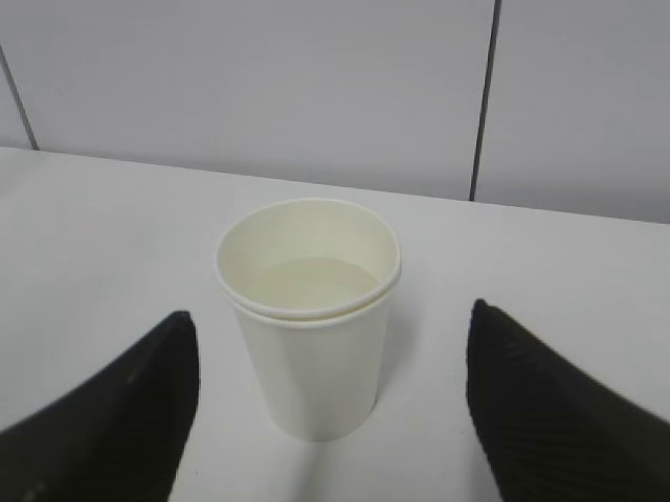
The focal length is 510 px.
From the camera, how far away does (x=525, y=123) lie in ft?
1.176

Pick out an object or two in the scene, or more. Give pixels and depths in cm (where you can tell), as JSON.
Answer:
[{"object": "small white paper cup", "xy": [311, 313], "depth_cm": 17.3}, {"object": "little clear water", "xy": [314, 281]}]

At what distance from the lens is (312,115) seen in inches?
15.74

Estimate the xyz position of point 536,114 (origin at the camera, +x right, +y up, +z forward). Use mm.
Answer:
(136, 80, 353)

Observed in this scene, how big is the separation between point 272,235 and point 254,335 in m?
0.055

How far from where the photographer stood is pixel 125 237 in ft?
1.202

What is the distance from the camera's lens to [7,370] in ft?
0.890

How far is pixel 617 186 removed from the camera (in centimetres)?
37.1

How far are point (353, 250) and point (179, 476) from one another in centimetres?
12.2

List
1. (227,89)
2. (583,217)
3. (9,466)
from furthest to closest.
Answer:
(227,89), (583,217), (9,466)

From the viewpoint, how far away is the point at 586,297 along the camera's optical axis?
0.298 m

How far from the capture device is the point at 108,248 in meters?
0.357

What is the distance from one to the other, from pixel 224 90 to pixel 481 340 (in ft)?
1.141

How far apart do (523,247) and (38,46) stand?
41.4 centimetres

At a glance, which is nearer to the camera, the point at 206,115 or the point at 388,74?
the point at 388,74

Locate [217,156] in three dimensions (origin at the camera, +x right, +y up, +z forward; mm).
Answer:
(-105, 66, 448)

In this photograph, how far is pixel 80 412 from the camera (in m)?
0.077

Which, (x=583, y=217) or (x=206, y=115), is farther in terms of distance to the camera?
(x=206, y=115)
